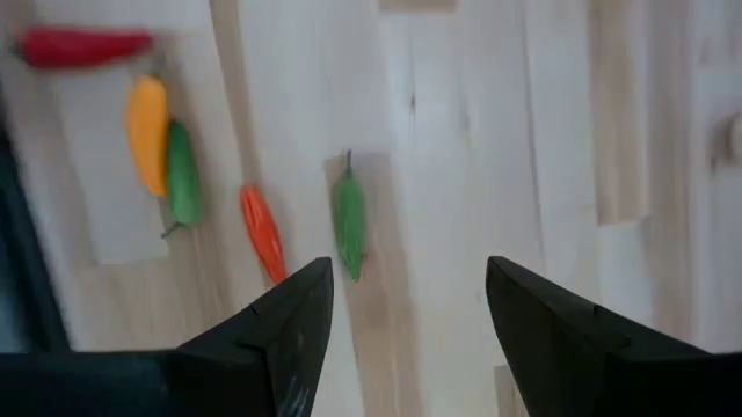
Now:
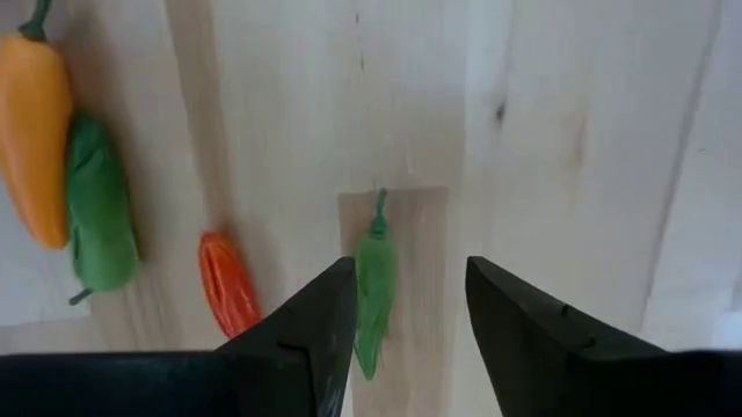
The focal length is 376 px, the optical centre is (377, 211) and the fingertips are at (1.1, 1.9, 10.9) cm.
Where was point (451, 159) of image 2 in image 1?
[387, 131]
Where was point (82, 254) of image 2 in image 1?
[175, 203]
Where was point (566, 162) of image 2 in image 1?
[460, 130]
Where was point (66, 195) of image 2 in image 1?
[166, 168]
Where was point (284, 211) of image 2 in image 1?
[290, 170]
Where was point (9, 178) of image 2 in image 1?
[135, 156]
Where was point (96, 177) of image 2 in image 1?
[182, 157]
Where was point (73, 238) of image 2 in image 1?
[170, 195]
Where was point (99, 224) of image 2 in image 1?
[184, 185]
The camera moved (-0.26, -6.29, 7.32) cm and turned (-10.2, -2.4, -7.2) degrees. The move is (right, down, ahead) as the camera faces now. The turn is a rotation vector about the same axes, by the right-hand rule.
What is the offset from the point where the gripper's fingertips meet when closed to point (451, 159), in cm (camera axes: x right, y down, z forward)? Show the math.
Match in image 1: (387, 131)
Lens distortion: small
Corrected for the turn = (387, 131) rotated by (10.2, 2.4, 7.2) degrees = (419, 60)
Parallax in y = 60 − 159 = -99 px
Pixels from centre = 60 − 211 = -151 px
Depth = (focal length × move down − pixels from centre × move ahead) ÷ parallax = (376 × (-6.29) − (-151) × 7.32) ÷ (-99) = (-2365.04 − (-1105.32)) ÷ (-99) = -1259.72 ÷ (-99) = 12.7 cm
Right of the camera = (x − centre x) × depth ÷ focal length = (451 − 377) × 12.7 ÷ 376 = 2.5 cm
Down from the camera = (y − centre y) × depth ÷ focal length = (159 − 211) × 12.7 ÷ 376 = -1.8 cm
From the fingertips = (right, down, depth) − fingertips = (2.5, -1.8, 12.7) − (1.1, 1.9, 10.9) = (1.4, -3.7, 1.8) cm
Would the fingertips close on that exact spot? no
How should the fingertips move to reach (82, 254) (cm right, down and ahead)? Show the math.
Match in image 1: (175, 203)
Lens distortion: small
Corrected for the turn = (175, 203) rotated by (10.2, 2.4, 7.2) degrees = (197, 111)
Parallax in y = 111 − 254 = -143 px
Pixels from centre = 111 − 211 = -100 px
Depth = (focal length × move down − pixels from centre × move ahead) ÷ parallax = (376 × (-6.29) − (-100) × 7.32) ÷ (-143) = (-2365.04 − (-732)) ÷ (-143) = -1633.04 ÷ (-143) = 11.4 cm
Right of the camera ≈ -9.1 cm
Down from the camera ≈ 1.3 cm
From the fingertips = (right, down, depth) − fingertips = (-9.1, 1.3, 11.4) − (1.1, 1.9, 10.9) = (-10.2, -0.6, 0.5) cm
Would the fingertips close on that exact spot? no
